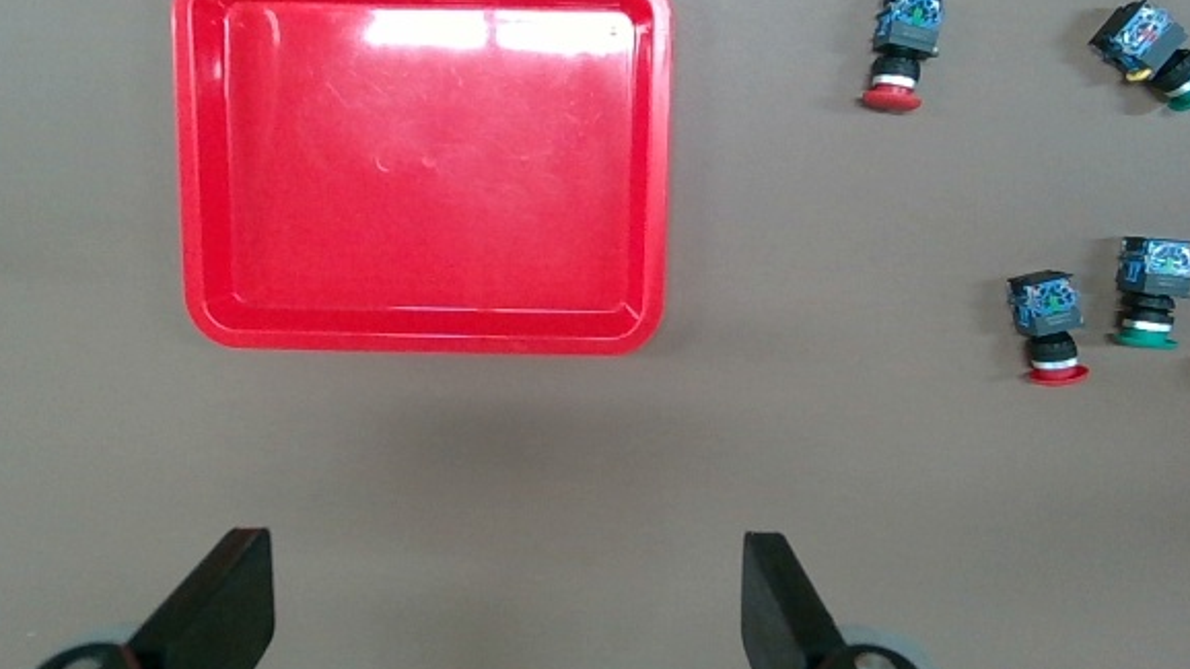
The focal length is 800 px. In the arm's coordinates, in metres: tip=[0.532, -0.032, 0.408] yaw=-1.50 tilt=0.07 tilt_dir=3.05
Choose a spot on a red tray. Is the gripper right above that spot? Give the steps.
Red tray: at (425, 157)
Going straight down, the gripper lands at: (553, 242)
Error right in the picture ≈ -0.089 m
Error up in the picture ≈ 0.062 m
Picture right, in the arm's axes = (cos(yaw), sin(yaw)) = (cos(-1.50), sin(-1.50)) = (0.071, -0.997)
Picture up, in the arm's axes = (-sin(yaw), cos(yaw)) = (0.997, 0.071)
Move = error right · picture right + error up · picture up = -0.089 · (0.071, -0.997) + 0.062 · (0.997, 0.071) = (0.055, 0.093) m
Target = tip + move = (0.532, -0.032) + (0.055, 0.093) = (0.587, 0.061) m
Distance to move = √(0.055² + 0.093²) = 0.108 m
Lined up (within 0.02 m)? 0.108 ≥ 0.02, so no
